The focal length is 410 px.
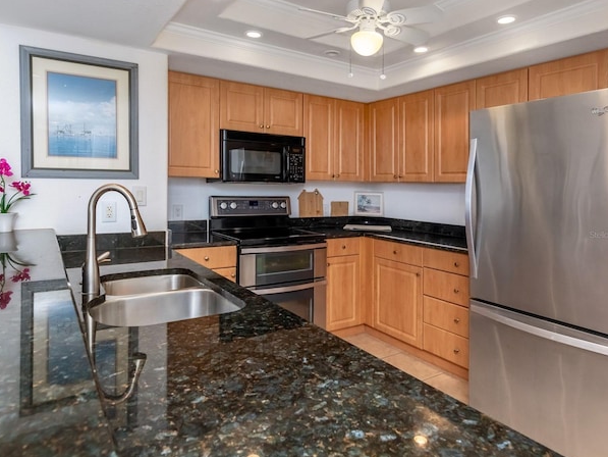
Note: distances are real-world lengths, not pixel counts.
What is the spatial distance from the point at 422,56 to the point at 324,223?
1.72m

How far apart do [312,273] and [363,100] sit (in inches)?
68.6

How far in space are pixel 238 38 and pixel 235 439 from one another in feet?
8.82

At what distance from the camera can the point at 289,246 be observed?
3.13 meters

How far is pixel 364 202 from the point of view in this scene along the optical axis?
4.32 meters

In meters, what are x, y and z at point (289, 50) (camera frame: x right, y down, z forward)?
(-0.10, -1.28, 2.98)

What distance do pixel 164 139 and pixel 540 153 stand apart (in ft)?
7.02

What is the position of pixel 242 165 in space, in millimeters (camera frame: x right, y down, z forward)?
(-480, -491, 3246)

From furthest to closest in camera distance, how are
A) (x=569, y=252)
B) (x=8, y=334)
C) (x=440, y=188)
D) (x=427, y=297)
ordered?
1. (x=440, y=188)
2. (x=427, y=297)
3. (x=569, y=252)
4. (x=8, y=334)

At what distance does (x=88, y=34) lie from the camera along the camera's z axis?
7.39ft

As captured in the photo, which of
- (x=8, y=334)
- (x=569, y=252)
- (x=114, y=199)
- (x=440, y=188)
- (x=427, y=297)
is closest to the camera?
(x=8, y=334)

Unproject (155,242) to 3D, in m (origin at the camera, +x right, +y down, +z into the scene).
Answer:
(-0.92, 0.09, 2.54)

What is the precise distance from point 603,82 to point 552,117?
73cm

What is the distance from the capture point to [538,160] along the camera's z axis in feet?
6.71

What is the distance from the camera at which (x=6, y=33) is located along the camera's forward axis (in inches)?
84.7

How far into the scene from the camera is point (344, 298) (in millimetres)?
3516

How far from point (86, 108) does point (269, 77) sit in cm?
133

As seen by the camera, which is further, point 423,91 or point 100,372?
point 423,91

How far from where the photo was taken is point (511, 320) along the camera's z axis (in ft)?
7.26

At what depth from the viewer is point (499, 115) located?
2208mm

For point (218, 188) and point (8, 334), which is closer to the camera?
point (8, 334)

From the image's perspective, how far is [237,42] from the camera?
109 inches
